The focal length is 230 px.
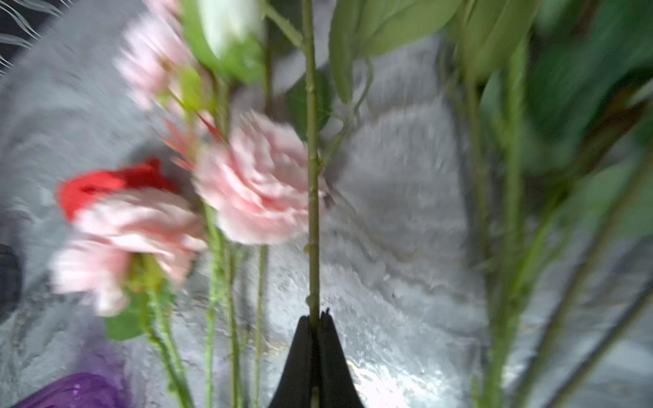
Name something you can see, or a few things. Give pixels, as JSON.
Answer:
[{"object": "thin green stem", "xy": [312, 176]}]

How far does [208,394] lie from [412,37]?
28.0 cm

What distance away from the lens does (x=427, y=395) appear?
13.0 cm

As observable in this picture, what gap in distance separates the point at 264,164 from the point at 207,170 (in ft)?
0.096

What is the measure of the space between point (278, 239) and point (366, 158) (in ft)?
0.248

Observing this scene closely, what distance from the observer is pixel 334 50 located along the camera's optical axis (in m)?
0.157

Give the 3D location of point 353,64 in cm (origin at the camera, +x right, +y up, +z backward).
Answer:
(2.6, 8.9, -16.0)

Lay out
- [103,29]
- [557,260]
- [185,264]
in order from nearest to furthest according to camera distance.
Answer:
[557,260] → [185,264] → [103,29]

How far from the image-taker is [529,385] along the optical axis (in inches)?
4.57

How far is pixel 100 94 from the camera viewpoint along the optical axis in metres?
0.260

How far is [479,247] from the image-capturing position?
127mm

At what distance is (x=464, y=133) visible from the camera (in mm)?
133

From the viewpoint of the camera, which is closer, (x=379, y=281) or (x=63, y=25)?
(x=379, y=281)

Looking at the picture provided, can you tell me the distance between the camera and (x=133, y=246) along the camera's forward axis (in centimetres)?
12.9

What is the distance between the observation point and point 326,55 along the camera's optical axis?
166mm

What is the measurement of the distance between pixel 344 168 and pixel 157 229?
12.0 centimetres

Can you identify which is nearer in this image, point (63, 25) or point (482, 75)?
point (482, 75)

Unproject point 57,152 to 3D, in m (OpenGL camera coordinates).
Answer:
(-0.319, 0.054, -0.280)
